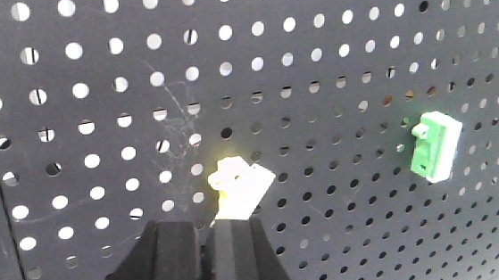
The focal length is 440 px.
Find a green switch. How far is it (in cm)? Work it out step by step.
Location: (438, 131)
Endpoints: (425, 177), (440, 112)
Span in the image = √((440 - 425)² + (177 - 112)²) = 67 px
Actual span ≈ 3.8 cm
Depth = focal length × actual span / span in the image = 440 × 3.8 / 67 = 25.0 cm
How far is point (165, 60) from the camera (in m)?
0.19
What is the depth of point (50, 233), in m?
0.20
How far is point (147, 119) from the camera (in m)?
0.19
